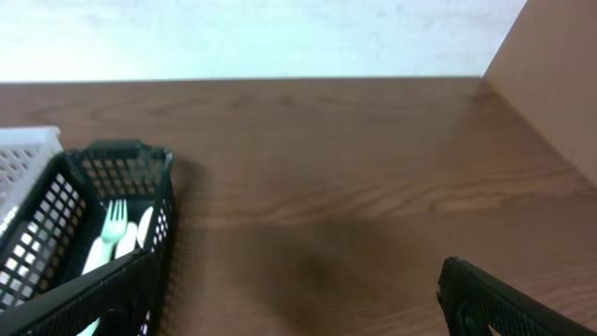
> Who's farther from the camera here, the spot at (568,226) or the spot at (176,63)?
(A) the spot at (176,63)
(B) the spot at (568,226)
A
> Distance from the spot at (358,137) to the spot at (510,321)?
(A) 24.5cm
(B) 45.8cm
B
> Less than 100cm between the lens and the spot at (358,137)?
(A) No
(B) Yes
B
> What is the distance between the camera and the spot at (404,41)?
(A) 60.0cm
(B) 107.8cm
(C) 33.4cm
A
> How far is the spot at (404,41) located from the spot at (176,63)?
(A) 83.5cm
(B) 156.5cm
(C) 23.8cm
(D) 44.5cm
D
